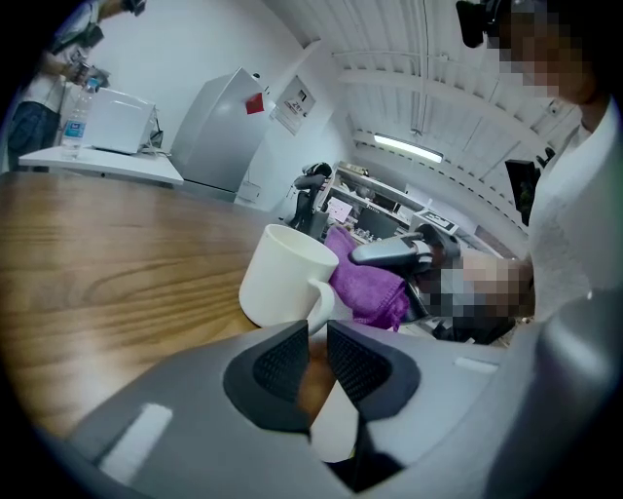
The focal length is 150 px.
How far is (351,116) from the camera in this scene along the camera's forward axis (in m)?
2.46

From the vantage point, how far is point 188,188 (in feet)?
2.67

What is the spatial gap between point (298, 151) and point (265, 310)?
2.32 m

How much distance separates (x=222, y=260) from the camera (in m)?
0.21

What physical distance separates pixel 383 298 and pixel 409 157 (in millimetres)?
3990

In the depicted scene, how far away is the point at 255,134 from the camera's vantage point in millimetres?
1006

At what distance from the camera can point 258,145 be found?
3.628 feet

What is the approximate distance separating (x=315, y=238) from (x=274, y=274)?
121.4 centimetres

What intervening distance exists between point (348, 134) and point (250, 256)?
3653mm

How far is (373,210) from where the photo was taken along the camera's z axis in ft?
7.93

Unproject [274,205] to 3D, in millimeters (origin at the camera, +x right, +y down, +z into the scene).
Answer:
(-607, -663, 2132)

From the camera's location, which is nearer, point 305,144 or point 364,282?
point 364,282

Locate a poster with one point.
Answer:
[292, 101]

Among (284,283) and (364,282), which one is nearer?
(284,283)

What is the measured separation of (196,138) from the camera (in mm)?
665

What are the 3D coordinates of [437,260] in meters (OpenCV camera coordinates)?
(0.160, 0.015, 0.161)

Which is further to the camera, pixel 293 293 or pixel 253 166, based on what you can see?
pixel 253 166

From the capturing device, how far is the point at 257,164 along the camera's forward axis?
1544mm
